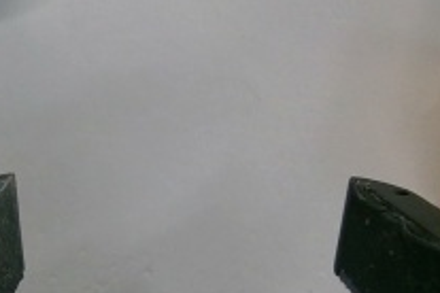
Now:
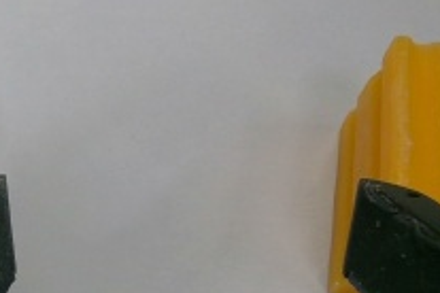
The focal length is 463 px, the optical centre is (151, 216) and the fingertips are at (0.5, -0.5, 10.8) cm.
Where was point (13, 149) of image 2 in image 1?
[68, 7]
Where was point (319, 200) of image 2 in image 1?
[434, 128]
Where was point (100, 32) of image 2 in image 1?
out of view
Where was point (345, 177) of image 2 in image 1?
out of view
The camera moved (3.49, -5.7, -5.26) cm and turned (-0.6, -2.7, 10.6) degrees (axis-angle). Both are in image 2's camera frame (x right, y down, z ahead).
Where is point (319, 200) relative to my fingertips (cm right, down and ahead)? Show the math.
Match in image 1: (434, 128)
Lens distortion: small
With the camera's turn undone = (434, 128) rotated by (0.6, 2.7, -10.6) degrees = (443, 66)
Shift in y = 66 - 200 = -134 px
Pixels from centre = 66 - 216 = -150 px
Depth = (focal length × move down - pixels from centre × move ahead) / shift = (463 × (-5.7) - (-150) × (-5.26)) / (-134) = (-2639.1 - 789) / (-134) = -3428.1 / (-134) = 25.6 cm
Right of the camera = (x - centre x) × depth / focal length = (319 - 151) × 25.6 / 463 = 9.3 cm
Down from the camera = (y - centre y) × depth / focal length = (200 - 216) × 25.6 / 463 = -0.9 cm
Offset = (right, down, depth) - fingertips = (9.3, -0.9, 25.6) - (0.5, -0.5, 10.8) = (8.8, -0.4, 14.8) cm
Between the fingers? no
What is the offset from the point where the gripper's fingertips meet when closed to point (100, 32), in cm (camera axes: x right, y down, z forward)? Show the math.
Match in image 1: out of view, so can't triangulate
Depth by eye ≈ 30.8 cm
Right of the camera = (x - centre x) × depth / focal length = (100 - 151) × 30.8 / 463 = -3.4 cm
Down from the camera = (y - centre y) × depth / focal length = (32 - 216) × 30.8 / 463 = -12.2 cm
Offset = (right, down, depth) - fingertips = (-3.4, -12.2, 30.8) - (0.5, -0.5, 10.8) = (-3.9, -11.7, 20.0) cm
Between the fingers? no
